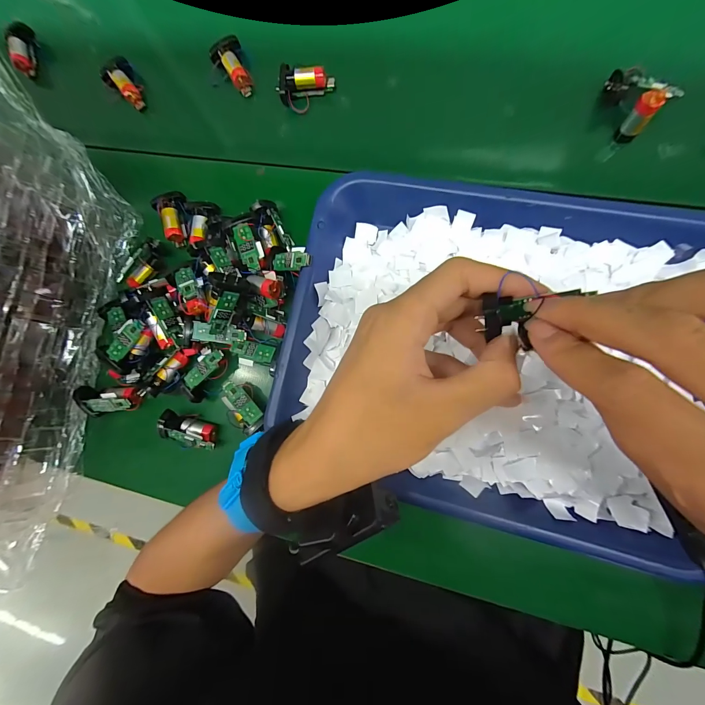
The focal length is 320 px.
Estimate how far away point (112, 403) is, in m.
0.30
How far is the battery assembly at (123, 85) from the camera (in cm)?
35.2
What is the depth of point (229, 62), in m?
0.32
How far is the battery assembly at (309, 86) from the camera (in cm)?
31.5
